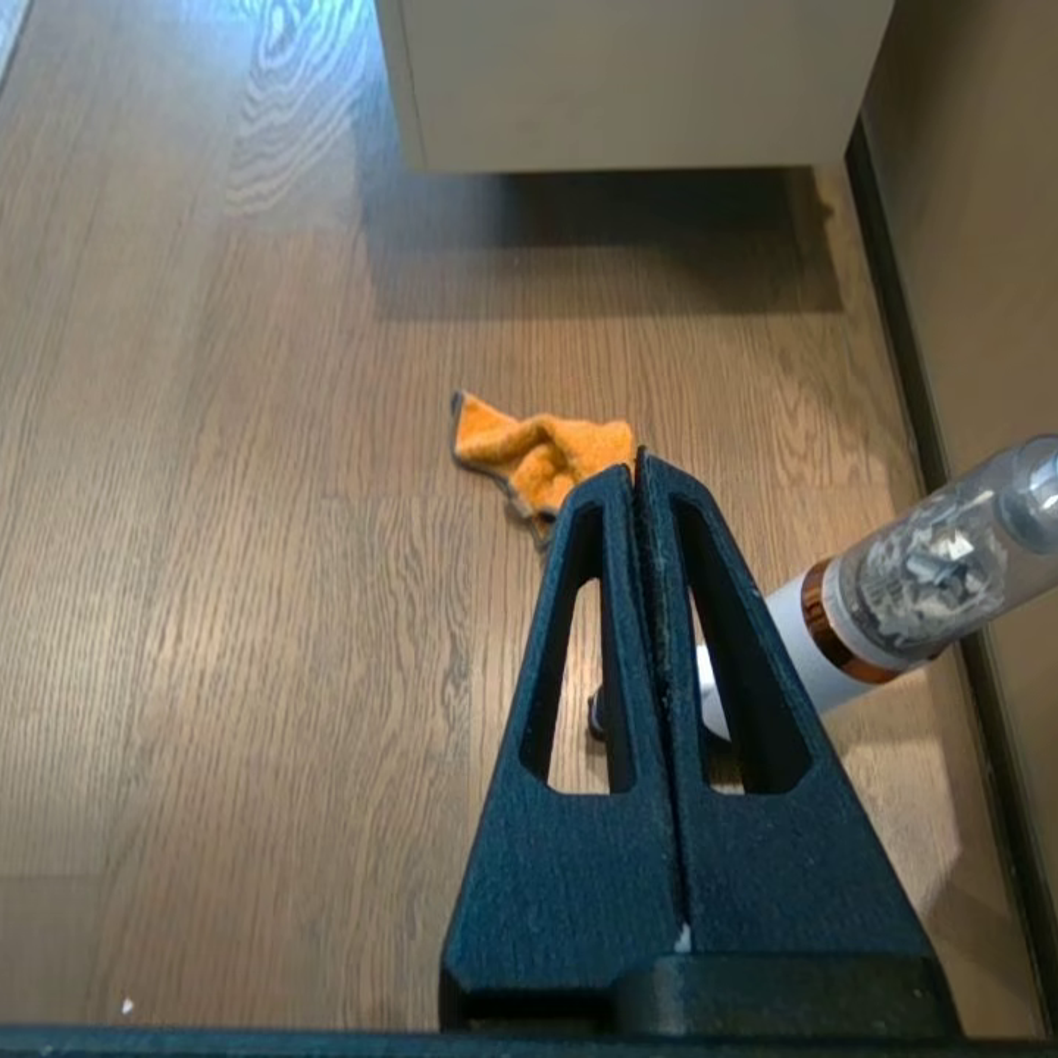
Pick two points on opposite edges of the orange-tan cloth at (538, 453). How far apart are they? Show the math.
Physical span ≈ 8.5 cm
Edge pixels: (526, 519), (546, 414)
Apparent span = √((546 − 526)² + (519 − 414)²) = 107 px
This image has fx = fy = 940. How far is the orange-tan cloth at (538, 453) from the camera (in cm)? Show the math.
Distance from the camera = focal length × physical span / apparent span = 940 × 8.5 / 107 = 74.7 cm
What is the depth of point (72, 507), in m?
0.777
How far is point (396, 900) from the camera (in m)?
0.636
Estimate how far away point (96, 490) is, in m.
0.784
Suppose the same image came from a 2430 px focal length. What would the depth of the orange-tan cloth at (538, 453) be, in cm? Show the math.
Distance from the camera = focal length × physical span / apparent span = 2430 × 8.5 / 107 = 193.0 cm
